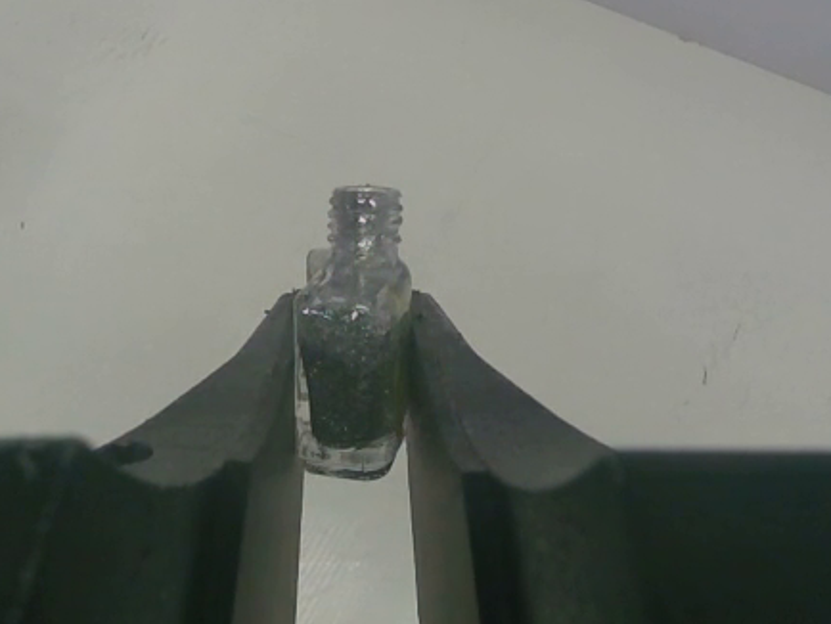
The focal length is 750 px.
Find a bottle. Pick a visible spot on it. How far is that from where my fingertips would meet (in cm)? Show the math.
Where the fingertips would meet: at (357, 308), depth ≈ 14.9 cm
Bottle: at (351, 307), depth ≈ 11.8 cm
Forward = object depth - fingertip depth = 11.8 - 14.9 = -3.1 cm
Right of the fingertips ≈ -0.1 cm
Down from the fingertips ≈ -0.4 cm
Total distance = √(forward² + right² + down²) = √((-3.1)² + (-0.1)² + (-0.4)²) = 3.1 cm
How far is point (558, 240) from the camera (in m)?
0.579
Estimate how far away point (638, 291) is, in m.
0.559
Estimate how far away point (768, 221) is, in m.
0.583
